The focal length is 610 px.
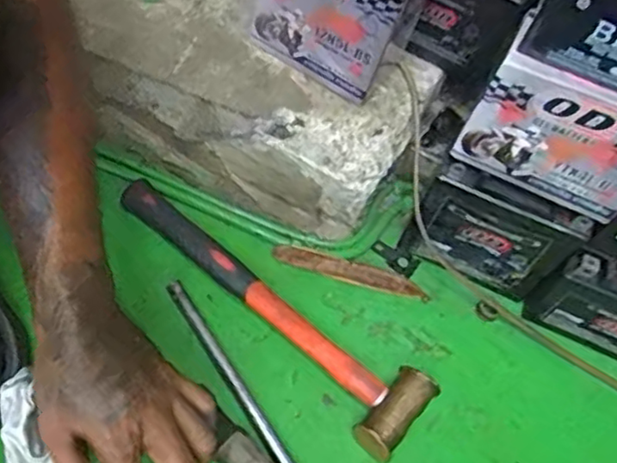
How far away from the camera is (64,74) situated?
35.1cm

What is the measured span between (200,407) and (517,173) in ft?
0.962

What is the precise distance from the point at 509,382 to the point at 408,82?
268 mm

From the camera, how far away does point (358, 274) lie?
0.587 metres

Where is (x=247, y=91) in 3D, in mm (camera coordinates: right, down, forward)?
(-56, -123, 536)

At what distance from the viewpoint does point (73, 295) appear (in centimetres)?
36.9

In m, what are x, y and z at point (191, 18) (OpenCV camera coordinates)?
(-0.115, -0.209, 0.581)

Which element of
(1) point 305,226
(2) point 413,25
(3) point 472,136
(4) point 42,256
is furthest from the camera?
(1) point 305,226

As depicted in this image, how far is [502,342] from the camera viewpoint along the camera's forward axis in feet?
1.932

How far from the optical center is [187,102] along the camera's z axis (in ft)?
1.772

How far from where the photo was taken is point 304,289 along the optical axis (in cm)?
56.9

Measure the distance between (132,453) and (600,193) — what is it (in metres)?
0.369

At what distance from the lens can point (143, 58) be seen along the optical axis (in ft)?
1.785

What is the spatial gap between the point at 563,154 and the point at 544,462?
0.785 ft

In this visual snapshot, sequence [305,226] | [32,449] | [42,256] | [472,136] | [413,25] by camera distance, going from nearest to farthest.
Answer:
[42,256]
[32,449]
[472,136]
[413,25]
[305,226]

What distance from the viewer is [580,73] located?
17.61 inches

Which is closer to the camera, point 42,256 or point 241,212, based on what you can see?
point 42,256

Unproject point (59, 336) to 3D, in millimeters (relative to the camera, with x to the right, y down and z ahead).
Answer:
(-156, 66, 364)

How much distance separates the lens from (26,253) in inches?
14.43

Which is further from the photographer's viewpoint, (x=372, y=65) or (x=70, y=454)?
(x=372, y=65)

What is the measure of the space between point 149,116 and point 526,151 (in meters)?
0.318

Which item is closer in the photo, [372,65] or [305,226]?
[372,65]

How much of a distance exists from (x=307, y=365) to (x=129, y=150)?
0.275 meters
